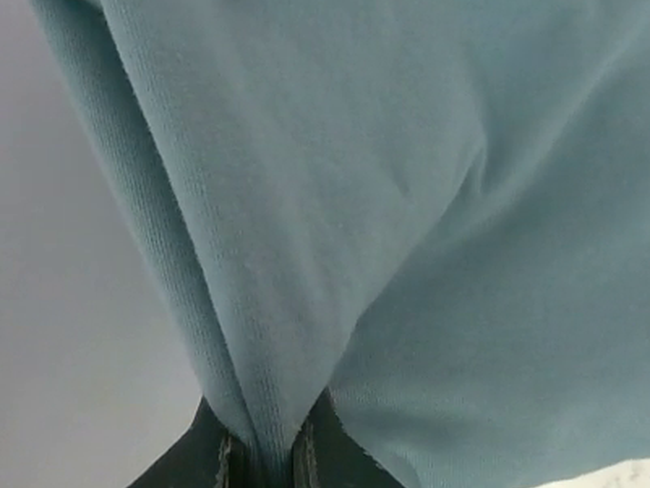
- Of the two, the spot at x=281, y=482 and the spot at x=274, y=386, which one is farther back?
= spot at x=274, y=386
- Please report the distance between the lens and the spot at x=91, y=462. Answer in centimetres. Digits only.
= 24.3
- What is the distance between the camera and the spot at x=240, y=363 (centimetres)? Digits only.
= 10.4
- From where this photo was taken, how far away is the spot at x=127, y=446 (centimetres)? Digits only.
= 25.5
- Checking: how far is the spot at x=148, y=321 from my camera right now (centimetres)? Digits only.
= 26.3
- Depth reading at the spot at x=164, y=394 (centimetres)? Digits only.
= 26.9
